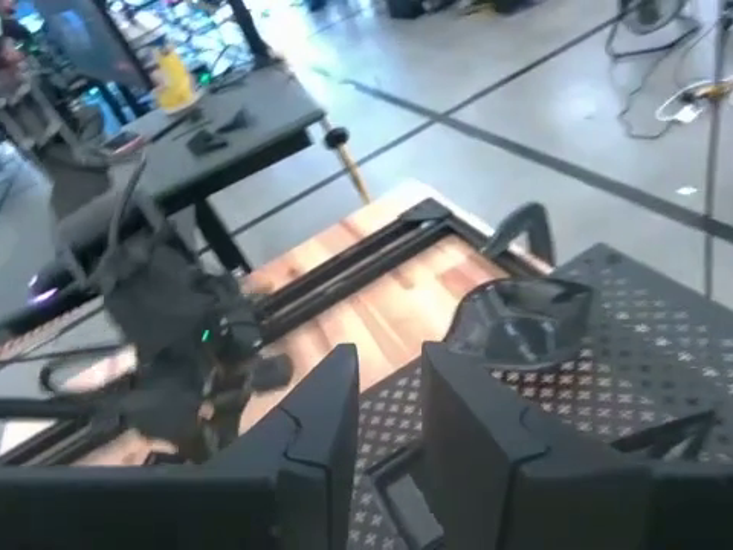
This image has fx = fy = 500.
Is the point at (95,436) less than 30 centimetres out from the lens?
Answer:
No.
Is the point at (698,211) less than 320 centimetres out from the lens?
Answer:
Yes.
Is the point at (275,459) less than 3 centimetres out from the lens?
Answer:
No.
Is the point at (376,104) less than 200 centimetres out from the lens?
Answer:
No.
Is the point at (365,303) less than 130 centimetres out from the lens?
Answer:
Yes.
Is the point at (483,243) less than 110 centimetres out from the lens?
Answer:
Yes.
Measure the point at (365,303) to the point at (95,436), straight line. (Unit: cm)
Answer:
About 39.4 centimetres.
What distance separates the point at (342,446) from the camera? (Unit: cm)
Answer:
About 7.4 centimetres.
